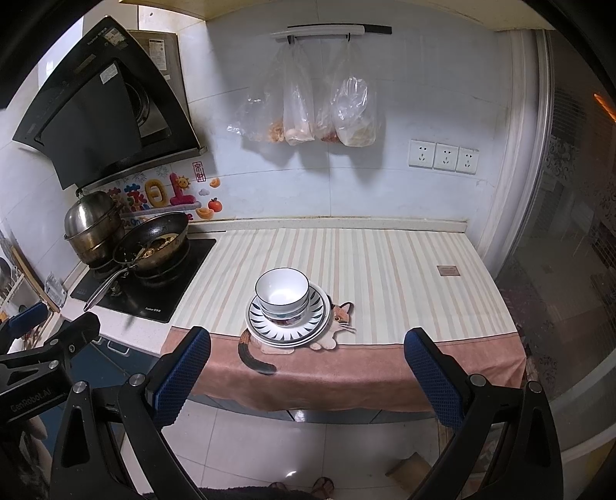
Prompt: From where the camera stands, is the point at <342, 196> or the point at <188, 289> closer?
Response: point at <188, 289>

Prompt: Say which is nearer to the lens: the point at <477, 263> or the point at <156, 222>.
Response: point at <477, 263>

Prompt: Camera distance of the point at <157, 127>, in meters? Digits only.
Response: 0.554

